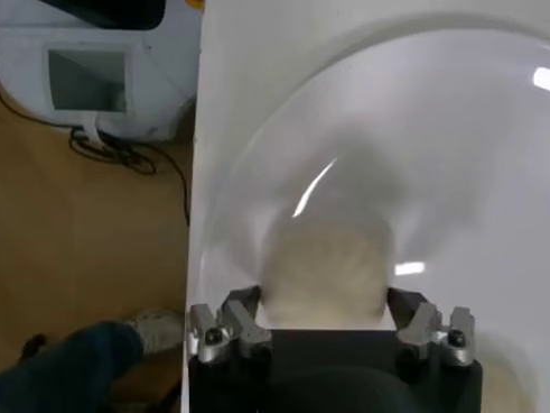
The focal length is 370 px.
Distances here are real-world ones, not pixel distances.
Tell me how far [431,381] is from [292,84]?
19.5cm

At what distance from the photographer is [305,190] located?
0.794ft

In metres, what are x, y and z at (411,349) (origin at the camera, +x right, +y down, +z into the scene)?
(0.056, 0.058, 0.145)

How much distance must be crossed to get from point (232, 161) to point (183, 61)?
1.967ft

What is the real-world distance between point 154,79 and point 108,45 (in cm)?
11.4

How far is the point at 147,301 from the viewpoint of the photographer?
3.479ft

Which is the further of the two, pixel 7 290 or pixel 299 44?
pixel 7 290

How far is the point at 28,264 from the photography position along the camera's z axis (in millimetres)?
1106

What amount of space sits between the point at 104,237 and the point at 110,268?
90 millimetres

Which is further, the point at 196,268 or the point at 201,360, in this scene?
the point at 196,268

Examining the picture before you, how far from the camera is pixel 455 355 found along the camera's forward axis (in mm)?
142

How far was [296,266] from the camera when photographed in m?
0.22

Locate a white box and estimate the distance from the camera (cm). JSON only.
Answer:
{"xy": [89, 69], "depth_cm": 82.2}

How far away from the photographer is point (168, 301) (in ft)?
3.45

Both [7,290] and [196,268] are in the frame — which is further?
[7,290]

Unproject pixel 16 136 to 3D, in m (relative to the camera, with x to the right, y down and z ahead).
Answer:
(-0.725, -0.197, 1.090)

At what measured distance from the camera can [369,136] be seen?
23.4 cm

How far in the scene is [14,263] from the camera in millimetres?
1112
